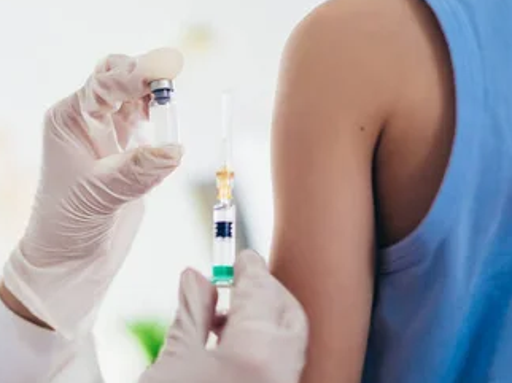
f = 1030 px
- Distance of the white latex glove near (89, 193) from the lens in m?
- 0.599 m
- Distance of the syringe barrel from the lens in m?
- 0.528 m
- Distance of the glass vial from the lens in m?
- 0.605 m
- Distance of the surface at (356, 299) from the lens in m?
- 0.436 m
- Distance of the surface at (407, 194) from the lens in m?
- 0.436 m
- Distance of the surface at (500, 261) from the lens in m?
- 0.431 m
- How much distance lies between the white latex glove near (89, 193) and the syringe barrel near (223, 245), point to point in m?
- 0.107 m
